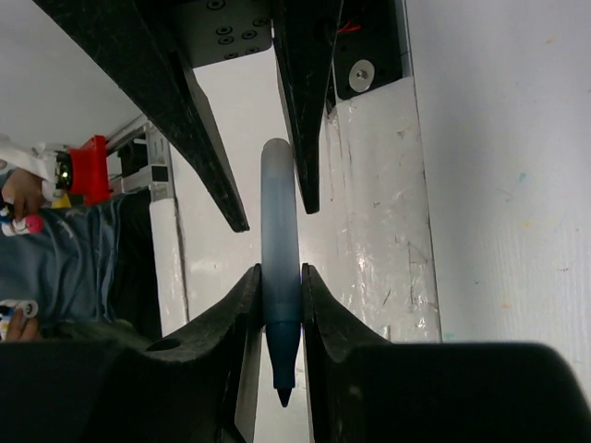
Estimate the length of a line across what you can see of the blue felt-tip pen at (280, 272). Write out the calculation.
Physical size ≈ 1.4 cm
Opposite edges: (261, 273), (299, 272)
Size in the image = √((299 - 261)² + (273 - 272)²) = 38 px
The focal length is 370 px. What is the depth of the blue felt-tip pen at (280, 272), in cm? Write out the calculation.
Depth = focal length × physical size / size in the image = 370 × 1.4 / 38 = 13.6 cm
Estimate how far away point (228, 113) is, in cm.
53.8
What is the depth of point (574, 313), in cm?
24.6
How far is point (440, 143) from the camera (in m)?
0.305
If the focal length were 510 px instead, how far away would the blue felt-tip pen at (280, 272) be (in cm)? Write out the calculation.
Depth = focal length × physical size / size in the image = 510 × 1.4 / 38 = 18.8 cm
